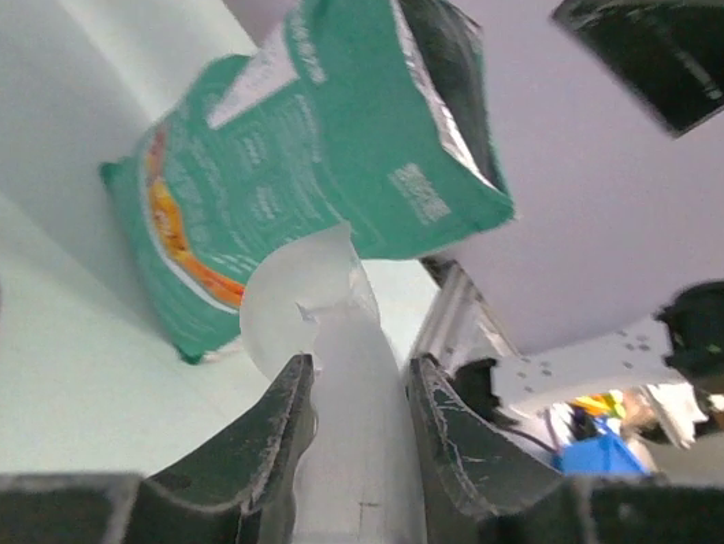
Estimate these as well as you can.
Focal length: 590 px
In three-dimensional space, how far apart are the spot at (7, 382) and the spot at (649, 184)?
0.78 m.
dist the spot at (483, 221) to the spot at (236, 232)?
0.17 m.
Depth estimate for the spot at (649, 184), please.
0.80 m.
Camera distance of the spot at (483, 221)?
0.34 m.
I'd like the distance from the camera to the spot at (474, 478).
0.07 m.
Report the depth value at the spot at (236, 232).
0.40 m.
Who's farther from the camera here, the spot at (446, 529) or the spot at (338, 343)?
The spot at (338, 343).
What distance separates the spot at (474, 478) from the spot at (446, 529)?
0.01 m.
